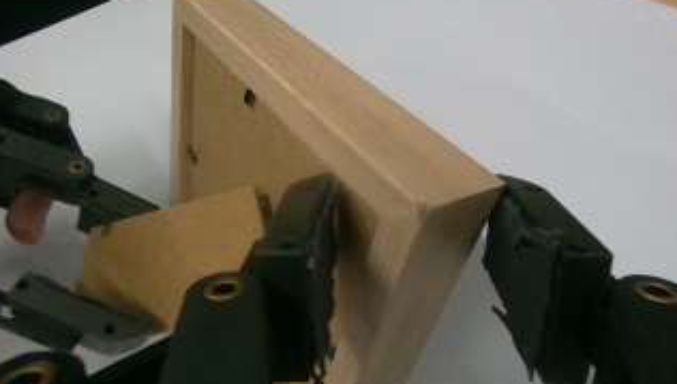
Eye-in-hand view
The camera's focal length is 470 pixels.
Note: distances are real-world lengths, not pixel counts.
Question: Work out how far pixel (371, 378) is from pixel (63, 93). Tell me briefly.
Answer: Around 34.2 centimetres.

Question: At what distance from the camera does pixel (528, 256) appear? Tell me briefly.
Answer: Estimated at 8.0 centimetres.

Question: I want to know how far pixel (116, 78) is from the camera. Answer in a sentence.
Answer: It's roughly 34.8 centimetres from the lens.

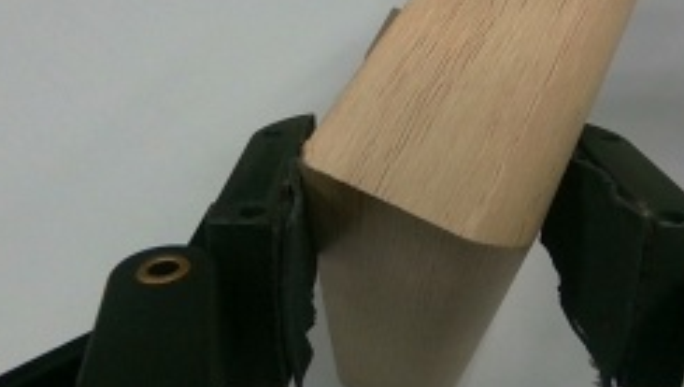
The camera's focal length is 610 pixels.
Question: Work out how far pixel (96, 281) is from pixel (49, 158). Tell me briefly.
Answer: Around 6.6 centimetres.

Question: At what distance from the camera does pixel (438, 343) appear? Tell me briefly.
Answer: Estimated at 10.4 centimetres.

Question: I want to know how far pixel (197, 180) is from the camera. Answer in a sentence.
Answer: It's roughly 23.3 centimetres from the lens.

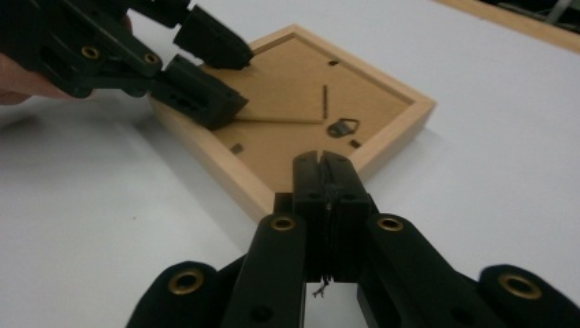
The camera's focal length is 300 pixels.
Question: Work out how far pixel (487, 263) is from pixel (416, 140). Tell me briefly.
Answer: Around 8.2 centimetres.

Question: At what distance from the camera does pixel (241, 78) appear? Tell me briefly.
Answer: Estimated at 18.2 centimetres.

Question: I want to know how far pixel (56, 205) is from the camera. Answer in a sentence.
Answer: It's roughly 15.6 centimetres from the lens.

